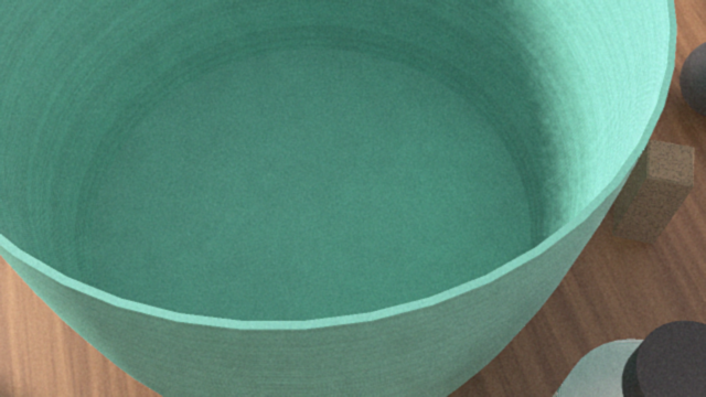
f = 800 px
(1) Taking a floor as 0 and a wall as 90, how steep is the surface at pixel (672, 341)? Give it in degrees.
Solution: 0
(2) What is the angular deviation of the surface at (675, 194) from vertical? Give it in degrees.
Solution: 0
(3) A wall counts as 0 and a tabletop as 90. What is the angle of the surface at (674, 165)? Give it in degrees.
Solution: 90
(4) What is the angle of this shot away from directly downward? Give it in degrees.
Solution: 31
